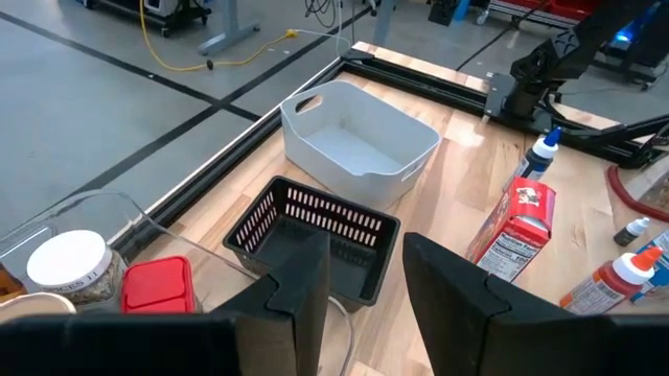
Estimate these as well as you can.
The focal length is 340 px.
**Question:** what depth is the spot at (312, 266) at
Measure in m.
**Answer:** 0.079 metres.

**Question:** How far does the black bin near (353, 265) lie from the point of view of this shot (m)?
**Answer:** 0.385 metres.

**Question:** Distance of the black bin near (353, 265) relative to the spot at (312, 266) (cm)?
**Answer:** 31.4 centimetres.

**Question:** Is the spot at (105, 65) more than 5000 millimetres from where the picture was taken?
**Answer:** No.

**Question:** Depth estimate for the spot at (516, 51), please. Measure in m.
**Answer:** 3.340 metres.

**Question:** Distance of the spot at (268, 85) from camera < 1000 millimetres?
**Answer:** No.

